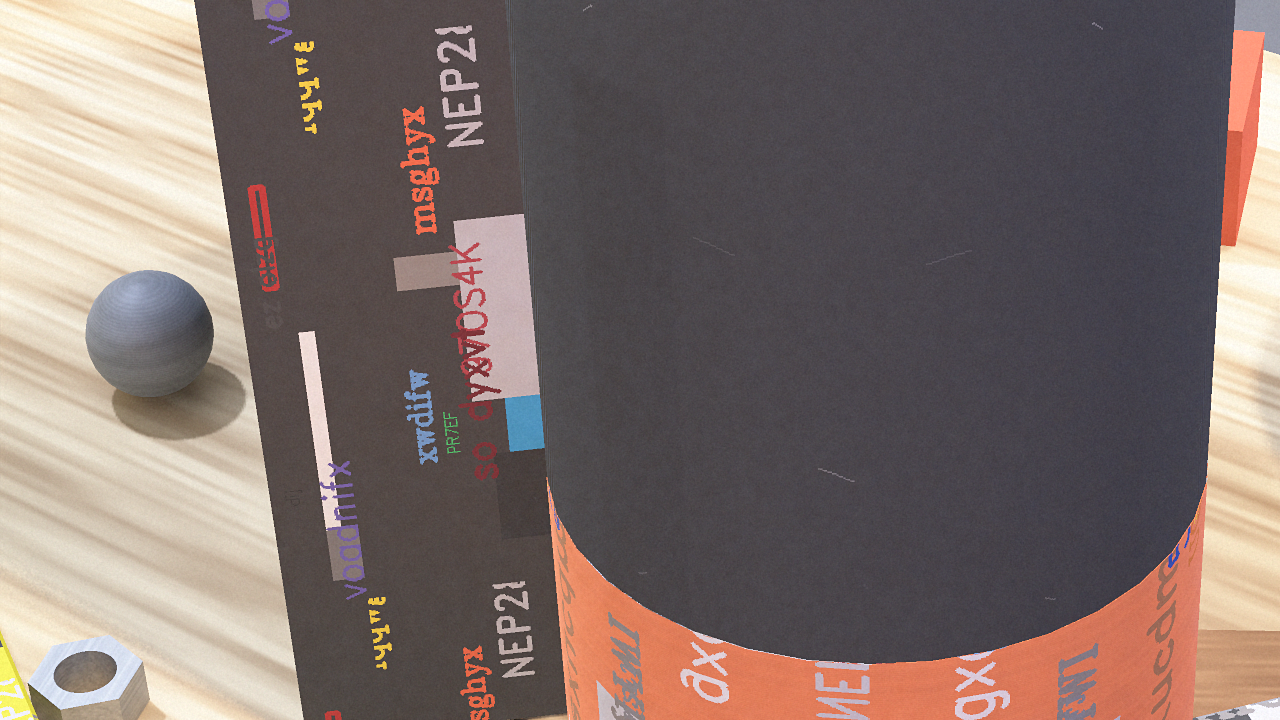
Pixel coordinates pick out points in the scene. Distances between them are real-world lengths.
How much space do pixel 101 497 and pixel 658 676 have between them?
0.973ft

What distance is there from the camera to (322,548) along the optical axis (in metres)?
0.601

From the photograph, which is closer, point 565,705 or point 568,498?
point 568,498

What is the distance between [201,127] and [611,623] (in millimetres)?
412

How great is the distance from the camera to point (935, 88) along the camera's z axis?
0.359m

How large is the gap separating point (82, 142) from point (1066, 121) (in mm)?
482

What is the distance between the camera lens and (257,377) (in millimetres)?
577

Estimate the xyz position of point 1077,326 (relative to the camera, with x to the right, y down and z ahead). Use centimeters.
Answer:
(5.1, -0.4, 38.2)

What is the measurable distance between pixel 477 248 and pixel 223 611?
0.131 meters

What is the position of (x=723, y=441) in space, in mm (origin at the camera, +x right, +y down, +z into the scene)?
(10, 10, 391)

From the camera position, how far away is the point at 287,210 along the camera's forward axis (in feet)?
1.830

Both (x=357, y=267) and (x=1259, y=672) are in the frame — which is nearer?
(x=357, y=267)

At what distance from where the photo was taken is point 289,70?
54.2 cm

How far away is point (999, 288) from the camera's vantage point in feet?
1.227

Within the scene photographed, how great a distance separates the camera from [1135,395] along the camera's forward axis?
39.5 centimetres

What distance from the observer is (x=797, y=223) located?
368 millimetres
